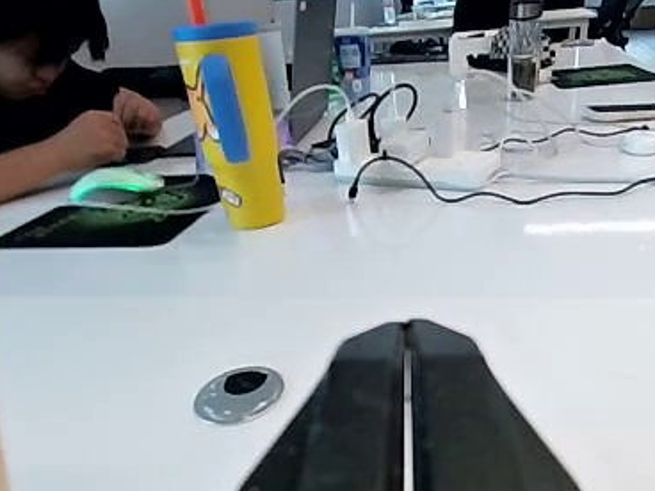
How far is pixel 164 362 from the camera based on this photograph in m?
0.419

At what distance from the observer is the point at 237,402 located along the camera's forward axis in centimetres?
35.3

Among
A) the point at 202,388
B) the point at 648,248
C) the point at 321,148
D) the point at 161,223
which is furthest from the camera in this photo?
the point at 321,148

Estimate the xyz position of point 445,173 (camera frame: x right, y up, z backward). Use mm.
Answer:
(153, 92, -700)

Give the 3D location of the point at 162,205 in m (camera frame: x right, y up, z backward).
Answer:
(-0.226, 0.052, -0.796)

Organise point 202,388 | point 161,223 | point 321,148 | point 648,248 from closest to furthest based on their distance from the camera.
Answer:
point 202,388 → point 648,248 → point 161,223 → point 321,148

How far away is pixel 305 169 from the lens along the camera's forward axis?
88.0cm

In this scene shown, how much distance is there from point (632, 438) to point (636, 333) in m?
0.111

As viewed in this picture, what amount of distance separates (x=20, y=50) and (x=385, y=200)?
2.124ft

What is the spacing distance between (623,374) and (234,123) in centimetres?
45.4

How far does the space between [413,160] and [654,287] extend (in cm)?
38.3

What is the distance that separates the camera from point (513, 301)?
42.3 cm

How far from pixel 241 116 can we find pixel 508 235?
0.306 metres

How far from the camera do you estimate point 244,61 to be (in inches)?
23.44

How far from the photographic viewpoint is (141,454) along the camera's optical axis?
325 millimetres

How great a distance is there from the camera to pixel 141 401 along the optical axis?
1.236 feet

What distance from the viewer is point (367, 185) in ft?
2.481

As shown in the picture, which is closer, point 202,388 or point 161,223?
point 202,388

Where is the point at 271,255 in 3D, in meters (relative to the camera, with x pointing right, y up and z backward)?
(-0.058, -0.011, -0.583)

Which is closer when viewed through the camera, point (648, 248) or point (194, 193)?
point (648, 248)

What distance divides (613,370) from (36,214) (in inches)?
31.08

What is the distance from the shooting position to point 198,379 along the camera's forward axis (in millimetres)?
391
